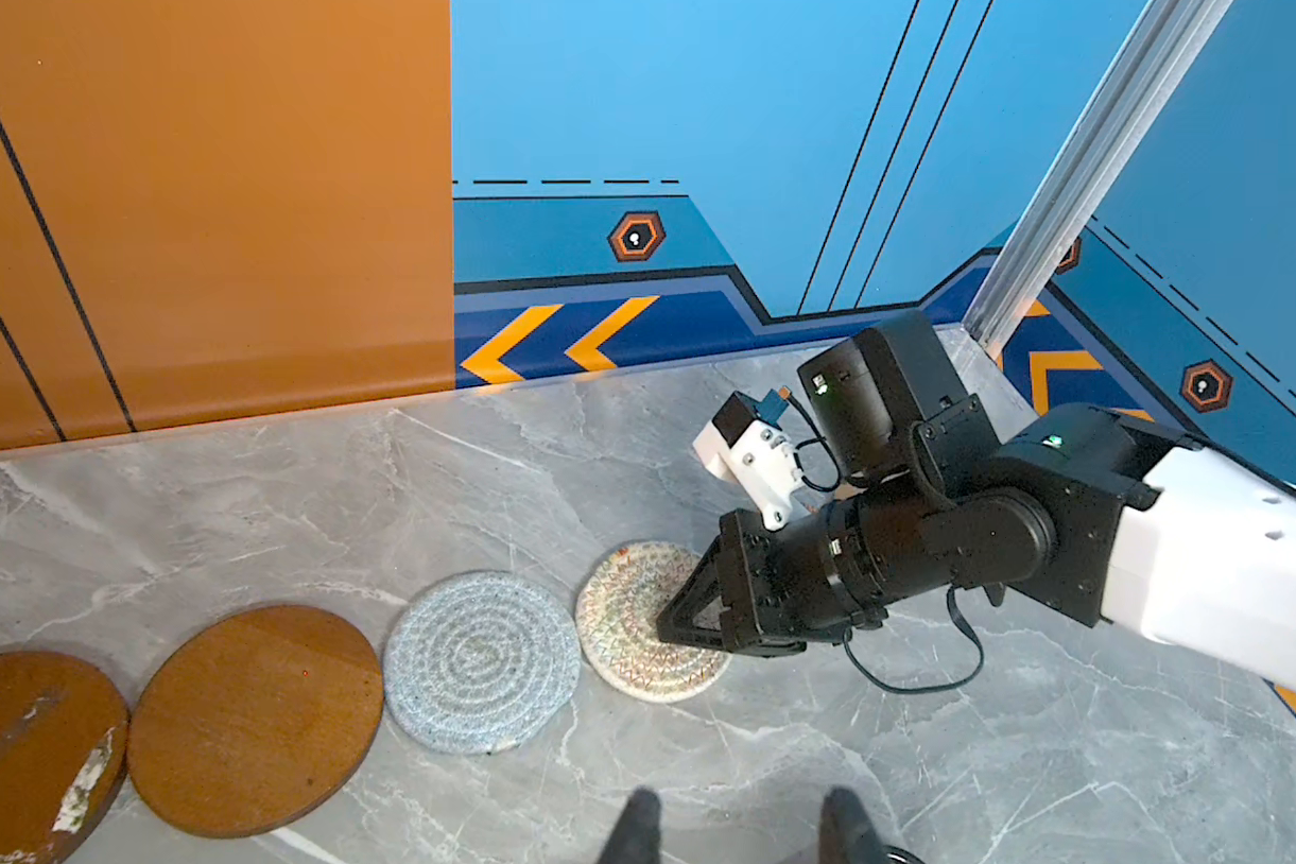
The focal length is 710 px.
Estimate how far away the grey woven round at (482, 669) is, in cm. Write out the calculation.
Real size: about 10.3 cm
Edges: (474, 571), (489, 753)
Size in the image = sqrt((489 - 474)^2 + (753 - 571)^2) = 183 px
Distance from the camera = focal length * real size / size in the image = 710 * 10.3 / 183 = 40.0 cm
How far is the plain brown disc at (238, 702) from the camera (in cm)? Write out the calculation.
Real size: about 11.2 cm
Edges: (183, 643), (328, 798)
Size in the image = sqrt((328 - 183)^2 + (798 - 643)^2) = 212 px
Distance from the camera = focal length * real size / size in the image = 710 * 11.2 / 212 = 37.5 cm
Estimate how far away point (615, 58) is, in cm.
44.9
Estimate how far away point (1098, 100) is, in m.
0.68
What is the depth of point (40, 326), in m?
0.41
